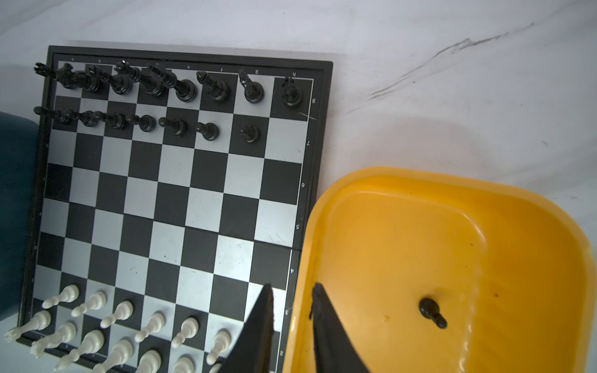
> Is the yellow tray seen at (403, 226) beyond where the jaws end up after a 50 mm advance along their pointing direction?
yep
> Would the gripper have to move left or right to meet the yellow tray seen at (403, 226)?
right
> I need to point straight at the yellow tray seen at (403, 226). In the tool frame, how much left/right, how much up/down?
right 104 mm and down 35 mm
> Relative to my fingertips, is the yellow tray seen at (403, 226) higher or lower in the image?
higher
